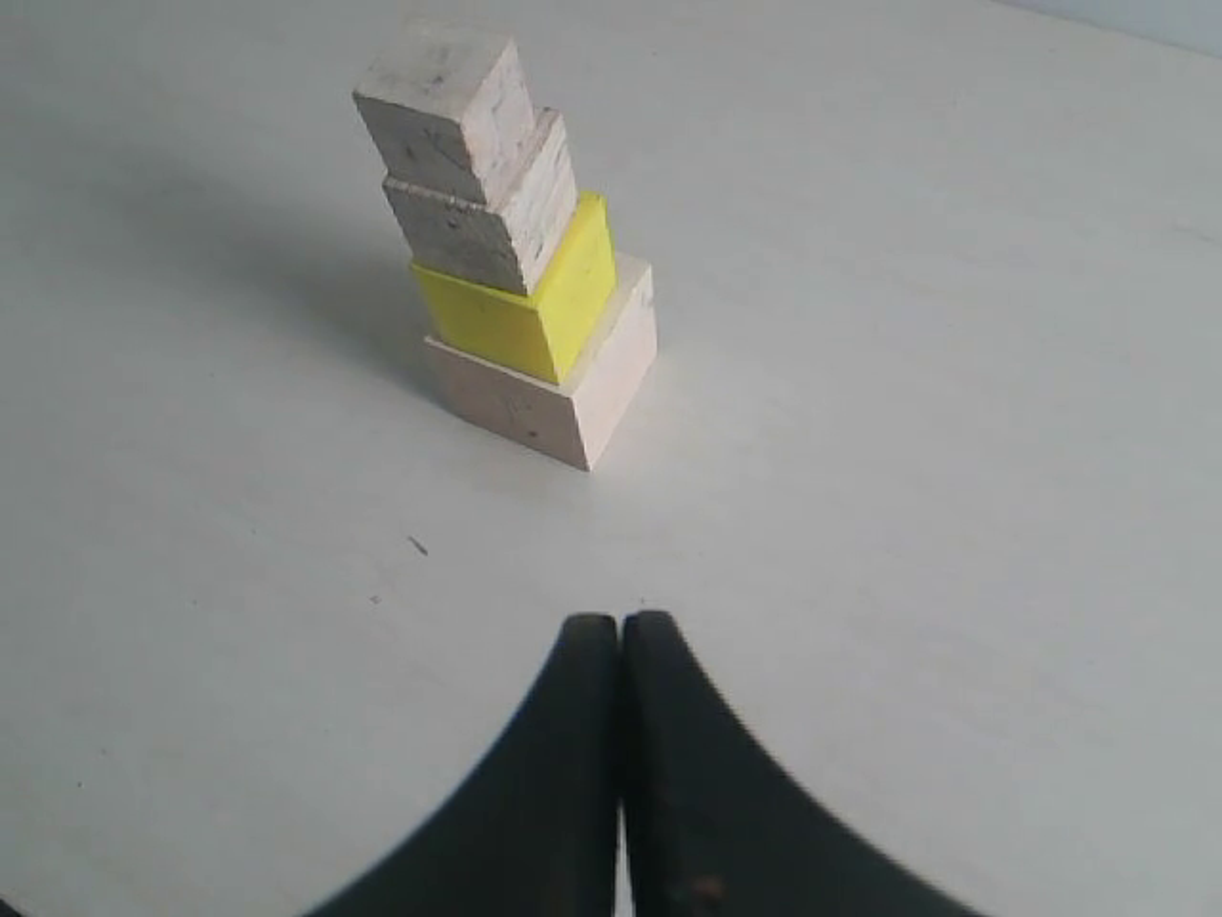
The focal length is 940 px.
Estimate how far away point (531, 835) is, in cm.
7.1
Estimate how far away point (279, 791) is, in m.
0.420
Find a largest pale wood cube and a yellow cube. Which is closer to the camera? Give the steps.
Largest pale wood cube: pixel (545, 390), depth ≈ 41.6 cm
Yellow cube: pixel (524, 304), depth ≈ 36.4 cm
Compare the depths: 36.4 < 41.6
Closer to the camera: yellow cube
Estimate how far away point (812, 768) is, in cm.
40.1
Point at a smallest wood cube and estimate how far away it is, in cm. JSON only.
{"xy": [449, 104], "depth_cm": 29.4}
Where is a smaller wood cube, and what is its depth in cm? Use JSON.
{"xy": [489, 222], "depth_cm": 32.5}
